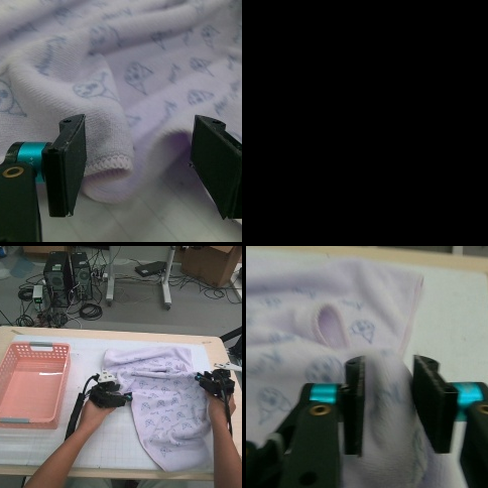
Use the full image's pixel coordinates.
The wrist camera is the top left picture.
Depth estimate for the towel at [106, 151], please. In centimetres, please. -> 11
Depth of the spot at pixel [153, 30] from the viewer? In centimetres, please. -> 19
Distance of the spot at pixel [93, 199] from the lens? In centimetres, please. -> 11
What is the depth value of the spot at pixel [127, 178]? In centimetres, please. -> 11
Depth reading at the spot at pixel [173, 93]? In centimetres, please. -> 18
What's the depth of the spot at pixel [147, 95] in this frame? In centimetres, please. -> 17
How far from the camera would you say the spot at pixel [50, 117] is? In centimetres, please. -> 12
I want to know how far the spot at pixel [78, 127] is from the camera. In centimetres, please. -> 9
